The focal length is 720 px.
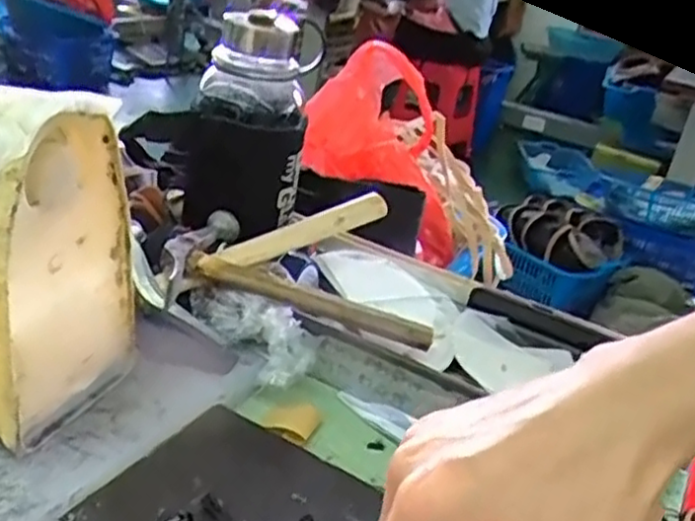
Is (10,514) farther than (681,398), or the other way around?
(10,514)

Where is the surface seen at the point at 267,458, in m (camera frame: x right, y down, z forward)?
(-0.053, 0.131, 0.479)

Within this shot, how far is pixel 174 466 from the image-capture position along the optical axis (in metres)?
0.46

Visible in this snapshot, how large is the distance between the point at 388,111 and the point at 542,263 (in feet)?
3.56

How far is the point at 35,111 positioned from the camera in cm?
37.3

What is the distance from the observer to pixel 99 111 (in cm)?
40.5

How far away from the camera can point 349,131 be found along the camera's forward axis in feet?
3.72

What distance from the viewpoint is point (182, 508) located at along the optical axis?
42.6cm

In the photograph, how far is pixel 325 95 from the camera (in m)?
1.18

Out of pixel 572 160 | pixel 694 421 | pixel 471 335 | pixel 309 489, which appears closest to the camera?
pixel 694 421

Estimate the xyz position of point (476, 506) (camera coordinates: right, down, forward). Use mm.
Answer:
(36, 70, 203)

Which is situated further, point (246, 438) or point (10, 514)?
point (246, 438)

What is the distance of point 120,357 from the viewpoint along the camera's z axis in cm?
51.5

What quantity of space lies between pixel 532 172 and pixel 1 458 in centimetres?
246.7

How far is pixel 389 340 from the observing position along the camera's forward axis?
0.56 m

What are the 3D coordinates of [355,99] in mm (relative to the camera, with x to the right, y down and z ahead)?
(13, -252, 1124)

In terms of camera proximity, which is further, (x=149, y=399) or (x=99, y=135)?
(x=149, y=399)

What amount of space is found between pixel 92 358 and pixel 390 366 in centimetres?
22.0

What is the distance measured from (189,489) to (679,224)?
1908mm

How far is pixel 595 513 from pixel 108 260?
0.36 meters

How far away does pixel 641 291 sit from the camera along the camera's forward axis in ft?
6.97

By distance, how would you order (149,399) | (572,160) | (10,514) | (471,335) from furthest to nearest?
(572,160) > (471,335) > (149,399) > (10,514)

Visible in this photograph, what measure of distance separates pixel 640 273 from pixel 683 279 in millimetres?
155
